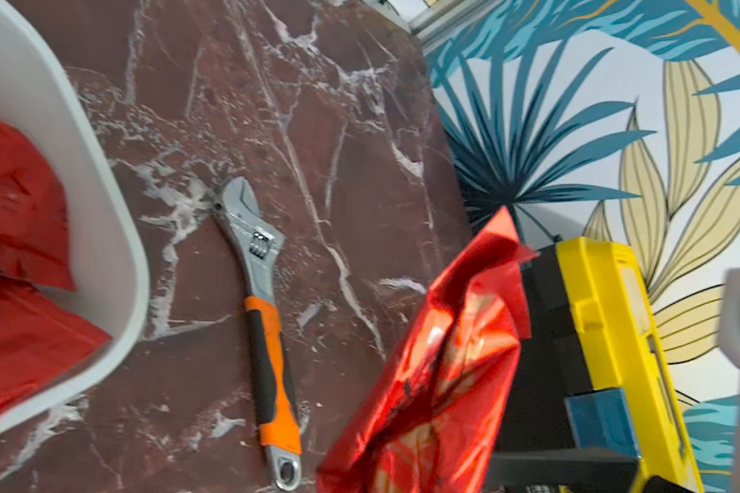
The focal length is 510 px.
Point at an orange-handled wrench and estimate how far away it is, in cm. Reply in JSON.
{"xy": [257, 241], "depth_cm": 35.9}
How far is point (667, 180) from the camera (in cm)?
61.6
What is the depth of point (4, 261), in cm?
19.8
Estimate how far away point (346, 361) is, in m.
0.419
